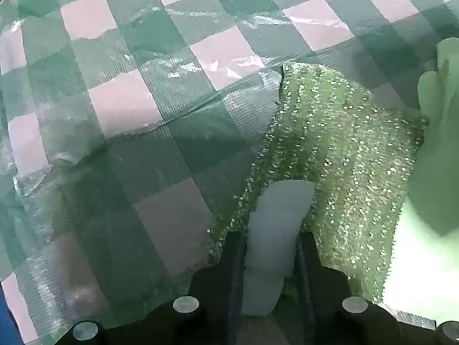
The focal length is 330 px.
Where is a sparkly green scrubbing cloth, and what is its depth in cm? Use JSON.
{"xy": [327, 136], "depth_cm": 14.7}
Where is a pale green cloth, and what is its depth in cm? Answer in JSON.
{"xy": [453, 265], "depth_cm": 13.6}
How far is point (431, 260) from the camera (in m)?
0.138
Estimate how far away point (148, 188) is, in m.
0.138
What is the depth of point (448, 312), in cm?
12.9
